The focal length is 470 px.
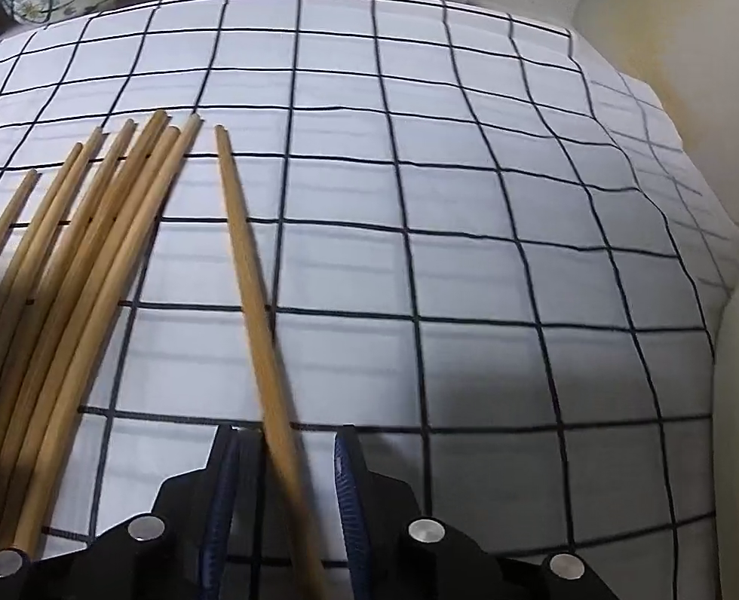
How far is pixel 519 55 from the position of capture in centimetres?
26.8

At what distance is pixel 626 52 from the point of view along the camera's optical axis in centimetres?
32.2

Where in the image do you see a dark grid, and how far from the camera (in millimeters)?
(470,244), 179 millimeters

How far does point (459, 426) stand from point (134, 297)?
11.5 centimetres

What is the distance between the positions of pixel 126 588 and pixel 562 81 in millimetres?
331

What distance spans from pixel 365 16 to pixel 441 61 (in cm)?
5.8

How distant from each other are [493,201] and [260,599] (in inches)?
6.80

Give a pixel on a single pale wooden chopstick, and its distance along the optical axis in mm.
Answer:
[264,335], 142 mm

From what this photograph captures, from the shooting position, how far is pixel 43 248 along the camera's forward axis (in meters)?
0.147

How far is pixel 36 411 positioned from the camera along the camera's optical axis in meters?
0.111

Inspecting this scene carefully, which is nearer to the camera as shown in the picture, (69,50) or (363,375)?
(363,375)

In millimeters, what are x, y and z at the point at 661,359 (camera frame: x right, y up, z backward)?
(122, -21, -163)

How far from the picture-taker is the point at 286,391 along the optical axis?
0.441 feet

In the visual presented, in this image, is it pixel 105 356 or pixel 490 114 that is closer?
pixel 105 356

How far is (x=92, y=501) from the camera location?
0.342 feet

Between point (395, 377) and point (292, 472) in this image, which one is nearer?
point (292, 472)

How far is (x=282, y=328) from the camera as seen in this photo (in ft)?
0.479

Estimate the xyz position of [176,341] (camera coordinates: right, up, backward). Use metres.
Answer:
(-0.061, -0.013, -0.137)

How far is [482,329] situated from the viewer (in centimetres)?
15.8
